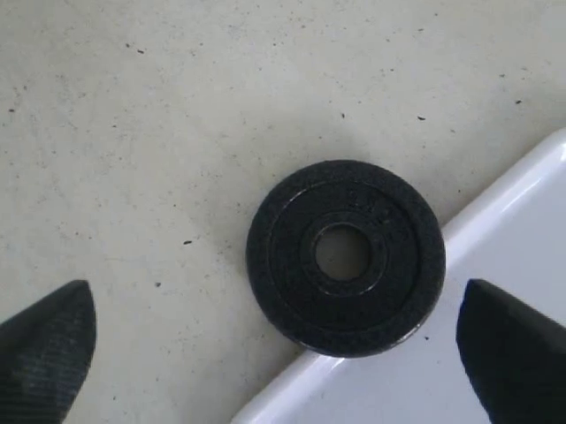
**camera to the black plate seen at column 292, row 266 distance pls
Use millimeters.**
~204 millimeters

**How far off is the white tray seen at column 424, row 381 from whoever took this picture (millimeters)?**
~212 millimeters

